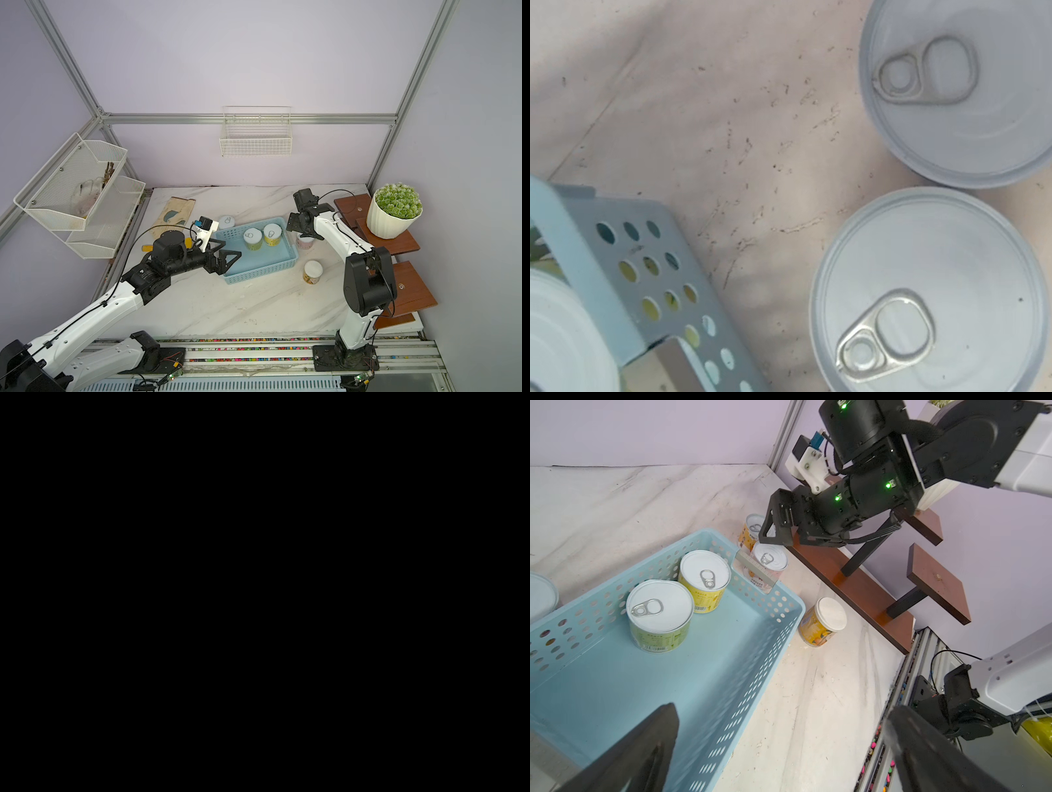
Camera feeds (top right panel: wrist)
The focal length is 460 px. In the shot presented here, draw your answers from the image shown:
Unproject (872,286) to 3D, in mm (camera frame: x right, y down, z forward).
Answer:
(27, 27, 147)

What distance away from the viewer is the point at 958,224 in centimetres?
13.7

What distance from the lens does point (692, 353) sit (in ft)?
0.571

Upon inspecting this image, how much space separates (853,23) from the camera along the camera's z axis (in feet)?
0.678

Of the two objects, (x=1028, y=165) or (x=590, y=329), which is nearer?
(x=1028, y=165)

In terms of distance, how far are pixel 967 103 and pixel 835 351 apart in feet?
0.280

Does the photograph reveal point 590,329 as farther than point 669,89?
No

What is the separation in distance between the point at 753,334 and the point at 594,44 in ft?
0.487

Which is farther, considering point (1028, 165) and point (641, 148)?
point (641, 148)

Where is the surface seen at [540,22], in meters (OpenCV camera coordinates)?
(-0.116, -0.078, 0.250)

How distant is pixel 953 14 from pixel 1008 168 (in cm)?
4.9

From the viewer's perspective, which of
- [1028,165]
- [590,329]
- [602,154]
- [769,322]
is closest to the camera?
[1028,165]

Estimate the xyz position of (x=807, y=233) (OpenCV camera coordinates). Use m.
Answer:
(0.009, 0.016, 0.213)

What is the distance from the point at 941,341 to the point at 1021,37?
3.66 inches

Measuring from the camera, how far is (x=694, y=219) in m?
0.228

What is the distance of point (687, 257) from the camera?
21.7 centimetres

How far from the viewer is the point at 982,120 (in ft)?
0.449

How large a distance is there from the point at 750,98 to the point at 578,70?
0.283ft

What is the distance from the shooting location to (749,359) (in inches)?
8.39

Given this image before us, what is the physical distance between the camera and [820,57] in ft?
0.693

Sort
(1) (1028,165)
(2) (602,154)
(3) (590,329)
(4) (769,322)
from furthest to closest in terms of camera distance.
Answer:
(2) (602,154), (4) (769,322), (3) (590,329), (1) (1028,165)

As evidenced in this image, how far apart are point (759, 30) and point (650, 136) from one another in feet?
0.226

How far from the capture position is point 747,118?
0.724 feet
